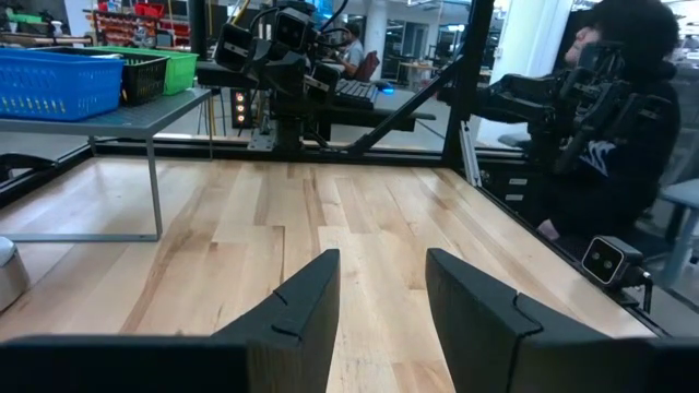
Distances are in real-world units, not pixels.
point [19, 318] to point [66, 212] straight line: 8.2 inches
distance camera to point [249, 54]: 21.0 inches
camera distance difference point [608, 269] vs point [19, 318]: 4.6 inches
